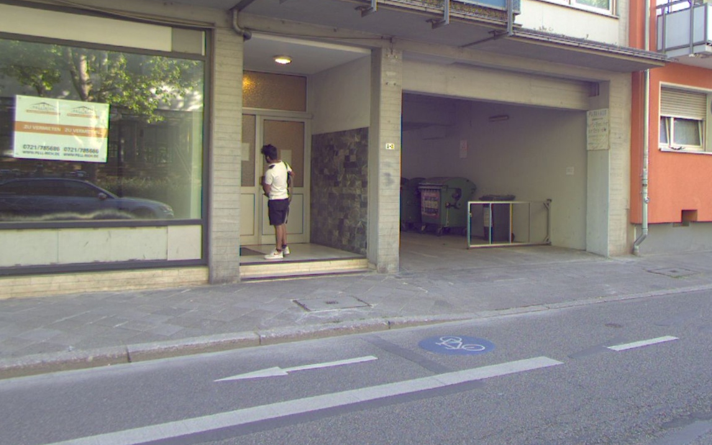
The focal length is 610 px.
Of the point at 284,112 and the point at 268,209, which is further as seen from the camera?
the point at 284,112

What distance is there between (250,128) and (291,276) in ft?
11.1

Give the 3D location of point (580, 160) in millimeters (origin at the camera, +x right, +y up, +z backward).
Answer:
(4733, 1267, -12666)

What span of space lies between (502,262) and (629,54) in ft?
14.2

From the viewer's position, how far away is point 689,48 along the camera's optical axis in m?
11.4

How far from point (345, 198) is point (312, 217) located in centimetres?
154

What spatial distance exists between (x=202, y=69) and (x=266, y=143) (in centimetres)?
147

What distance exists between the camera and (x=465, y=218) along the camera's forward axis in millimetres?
15561

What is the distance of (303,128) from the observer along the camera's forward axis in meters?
11.4

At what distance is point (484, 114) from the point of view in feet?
50.0

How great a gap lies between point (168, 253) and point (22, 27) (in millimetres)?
3093

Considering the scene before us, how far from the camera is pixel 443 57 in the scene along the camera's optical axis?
10297 mm

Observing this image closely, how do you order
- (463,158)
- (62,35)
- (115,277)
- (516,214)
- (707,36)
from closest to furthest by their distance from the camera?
(62,35) → (115,277) → (707,36) → (516,214) → (463,158)

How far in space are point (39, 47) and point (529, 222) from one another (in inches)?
409

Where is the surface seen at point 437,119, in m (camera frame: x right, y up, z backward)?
(2.20, 2.67, -16.17)

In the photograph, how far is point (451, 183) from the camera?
1517cm

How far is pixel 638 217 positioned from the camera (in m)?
12.1

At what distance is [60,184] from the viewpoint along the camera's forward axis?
2002 centimetres

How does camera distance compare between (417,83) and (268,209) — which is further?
(417,83)

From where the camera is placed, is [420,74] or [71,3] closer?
[71,3]

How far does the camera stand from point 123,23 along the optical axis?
24.9 ft

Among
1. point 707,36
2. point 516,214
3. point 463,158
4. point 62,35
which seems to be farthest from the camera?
point 463,158

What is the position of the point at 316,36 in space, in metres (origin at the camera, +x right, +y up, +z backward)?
(-0.58, 2.63, -8.83)
